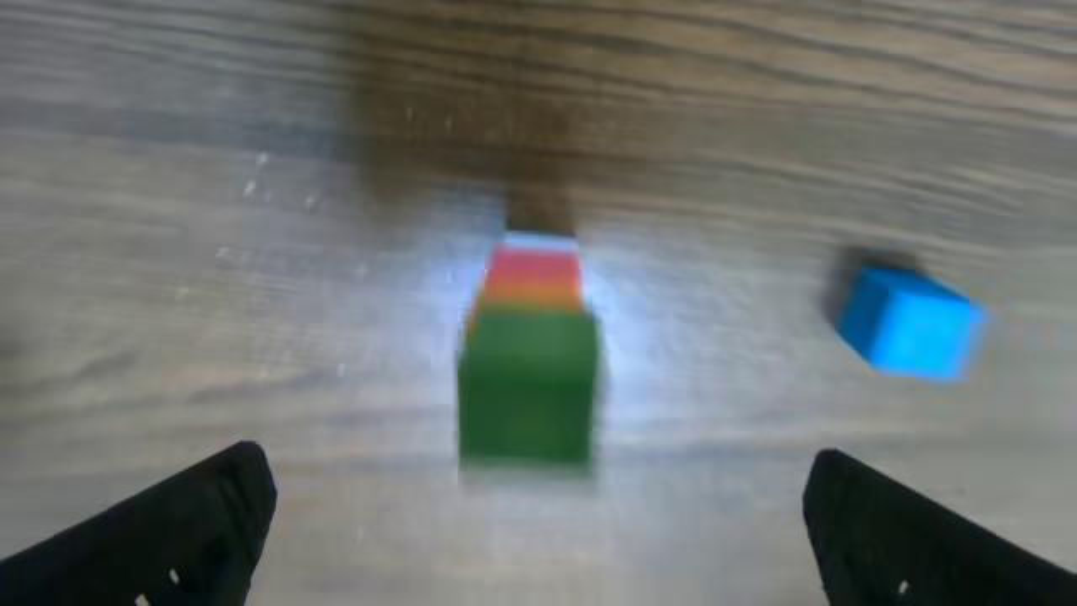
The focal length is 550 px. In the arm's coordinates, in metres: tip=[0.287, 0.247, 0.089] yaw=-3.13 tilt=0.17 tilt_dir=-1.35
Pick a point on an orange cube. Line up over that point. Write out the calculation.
Orange cube: at (535, 293)
Going straight down, the gripper lands at: (540, 448)
Gap right in the image ~ -0.004 m
Gap up in the image ~ 0.022 m
Image right, in the arm's axes = (cos(yaw), sin(yaw)) = (cos(-3.13), sin(-3.13)) = (-1.000, -0.012)
Image up, in the arm's axes = (-sin(yaw), cos(yaw)) = (0.012, -1.000)
Move = gap right * image right + gap up * image up = -0.004 * (-1.000, -0.012) + 0.022 * (0.012, -1.000) = (0.004, -0.022) m
Target = tip + move = (0.287, 0.247) + (0.004, -0.022) = (0.291, 0.225) m
Length of the move = sqrt(0.004**2 + (-0.022)**2) = 0.022 m
Already lined up (within 0.02 m)? 0.022 >= 0.02, so no
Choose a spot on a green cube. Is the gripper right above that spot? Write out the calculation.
Green cube: at (525, 386)
Going straight down, the gripper lands at: (540, 448)
Gap right in the image ~ -0.004 m
Gap up in the image ~ 0.013 m
Image right, in the arm's axes = (cos(yaw), sin(yaw)) = (cos(-3.13), sin(-3.13)) = (-1.000, -0.012)
Image up, in the arm's axes = (-sin(yaw), cos(yaw)) = (0.012, -1.000)
Move = gap right * image right + gap up * image up = -0.004 * (-1.000, -0.012) + 0.013 * (0.012, -1.000) = (0.004, -0.013) m
Target = tip + move = (0.287, 0.247) + (0.004, -0.013) = (0.291, 0.234) m
Length of the move = sqrt(0.004**2 + (-0.013)**2) = 0.014 m
Lined up (within 0.02 m)? 0.014 < 0.02, so yes
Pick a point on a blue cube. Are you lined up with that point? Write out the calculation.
Blue cube: at (909, 320)
Going straight down, the gripper lands at: (540, 448)
Gap right in the image ~ 0.112 m
Gap up in the image ~ 0.005 m
Image right, in the arm's axes = (cos(yaw), sin(yaw)) = (cos(-3.13), sin(-3.13)) = (-1.000, -0.012)
Image up, in the arm's axes = (-sin(yaw), cos(yaw)) = (0.012, -1.000)
Move = gap right * image right + gap up * image up = 0.112 * (-1.000, -0.012) + 0.005 * (0.012, -1.000) = (-0.112, -0.006) m
Target = tip + move = (0.287, 0.247) + (-0.112, -0.006) = (0.175, 0.241) m
Length of the move = sqrt((-0.112)**2 + (-0.006)**2) = 0.112 m
Lined up (within 0.02 m)? 0.112 >= 0.02, so no
